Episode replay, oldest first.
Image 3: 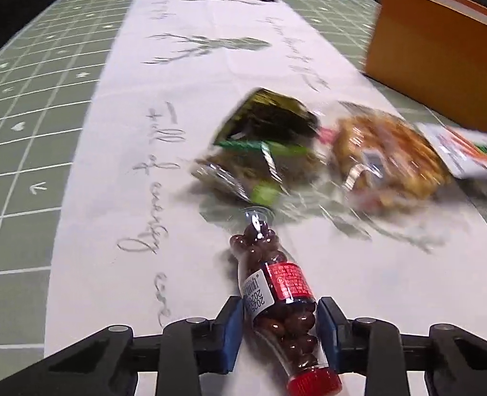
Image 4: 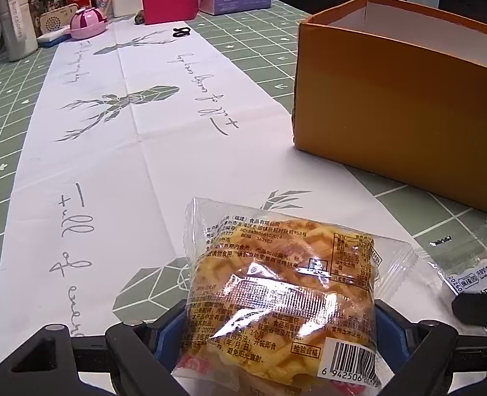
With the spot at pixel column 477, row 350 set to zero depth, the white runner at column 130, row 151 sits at 0.25 m.
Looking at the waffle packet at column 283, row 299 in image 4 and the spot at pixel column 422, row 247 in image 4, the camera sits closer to the waffle packet at column 283, row 299 in image 4.
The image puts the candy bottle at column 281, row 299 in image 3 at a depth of 0.14 m.
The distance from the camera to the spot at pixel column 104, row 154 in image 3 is 0.25 m.
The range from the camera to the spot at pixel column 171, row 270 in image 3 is 0.18 m.
